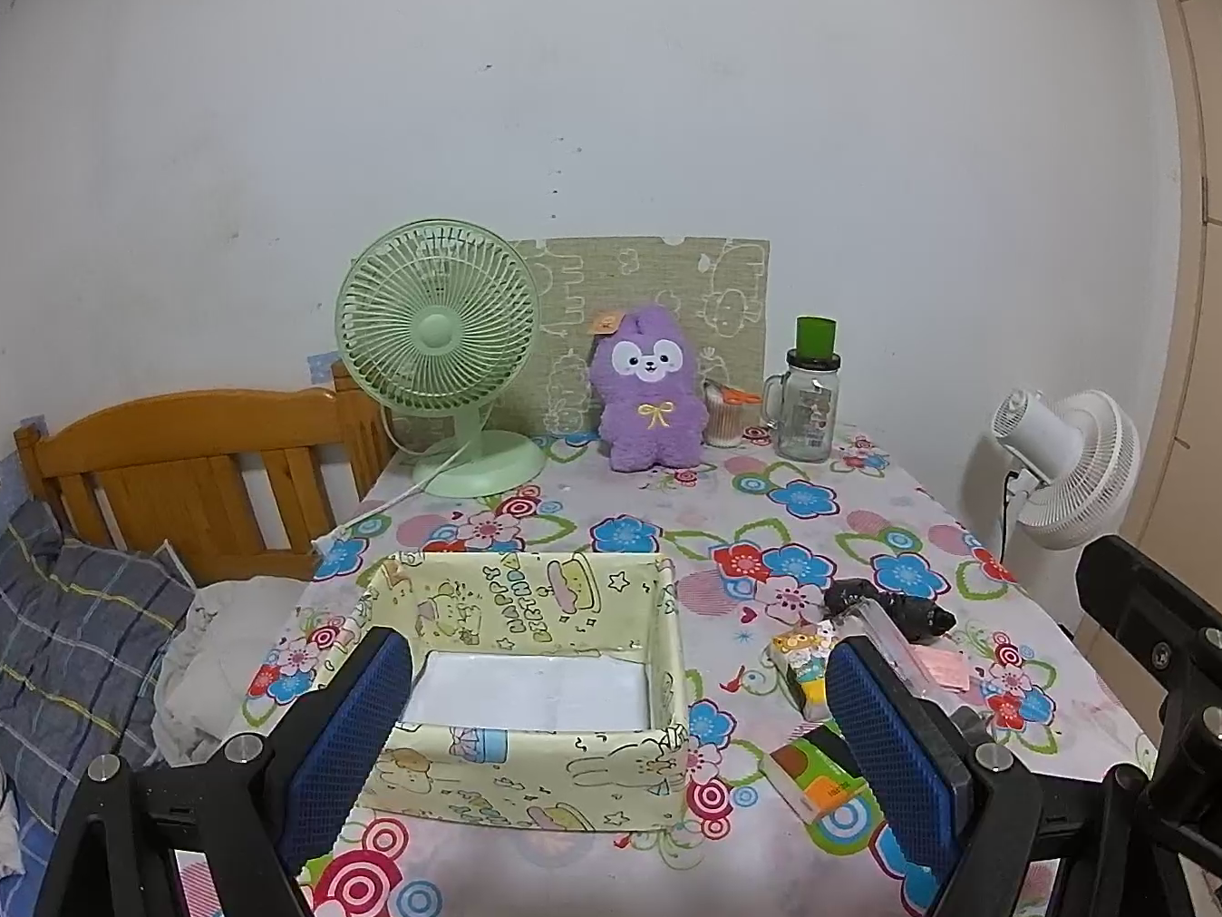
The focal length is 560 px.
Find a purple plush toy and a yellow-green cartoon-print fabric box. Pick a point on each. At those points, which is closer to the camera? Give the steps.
Purple plush toy: at (652, 404), depth ~ 68.8 cm
Yellow-green cartoon-print fabric box: at (520, 599), depth ~ 38.3 cm
Comparison: 38.3 < 68.8
Closer: yellow-green cartoon-print fabric box
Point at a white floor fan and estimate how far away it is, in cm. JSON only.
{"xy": [1064, 473], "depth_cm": 70.0}
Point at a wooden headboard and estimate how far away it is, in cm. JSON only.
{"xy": [194, 463], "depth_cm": 75.7}
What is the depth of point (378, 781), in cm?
25.4
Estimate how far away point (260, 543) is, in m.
0.86
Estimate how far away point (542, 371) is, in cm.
79.0
